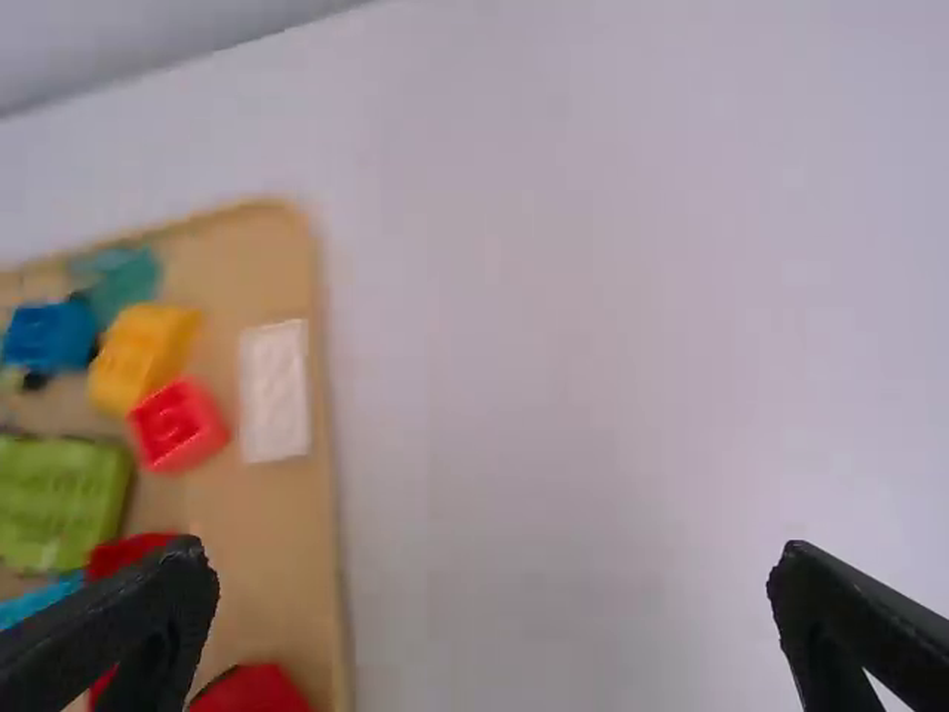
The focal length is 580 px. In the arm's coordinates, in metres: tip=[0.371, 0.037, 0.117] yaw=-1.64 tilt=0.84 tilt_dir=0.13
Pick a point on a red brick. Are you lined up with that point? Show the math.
Red brick: at (180, 424)
Spot straight below the gripper: (570, 576)
Offset right in the image: about -0.167 m
Offset up in the image: about 0.064 m
Image right, in the arm's axes = (cos(yaw), sin(yaw)) = (cos(-1.64), sin(-1.64)) = (-0.069, -0.998)
Image up, in the arm's axes = (-sin(yaw), cos(yaw)) = (0.998, -0.069)
Move = offset right * image right + offset up * image up = -0.167 * (-0.069, -0.998) + 0.064 * (0.998, -0.069) = (0.075, 0.162) m
Target = tip + move = (0.371, 0.037) + (0.075, 0.162) = (0.446, 0.199) m
Distance to move = sqrt(0.075^2 + 0.162^2) = 0.179 m
Lined up (within 0.02 m)? 0.179 >= 0.02, so no
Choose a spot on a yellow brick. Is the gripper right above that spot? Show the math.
Yellow brick: at (143, 358)
Spot straight below the gripper: (570, 576)
Offset right in the image: about -0.194 m
Offset up in the image: about 0.097 m
Image right, in the arm's axes = (cos(yaw), sin(yaw)) = (cos(-1.64), sin(-1.64)) = (-0.069, -0.998)
Image up, in the arm's axes = (-sin(yaw), cos(yaw)) = (0.998, -0.069)
Move = offset right * image right + offset up * image up = -0.194 * (-0.069, -0.998) + 0.097 * (0.998, -0.069) = (0.110, 0.187) m
Target = tip + move = (0.371, 0.037) + (0.110, 0.187) = (0.481, 0.224) m
Distance to move = sqrt(0.110^2 + 0.187^2) = 0.217 m
Lined up (within 0.02 m)? 0.217 >= 0.02, so no
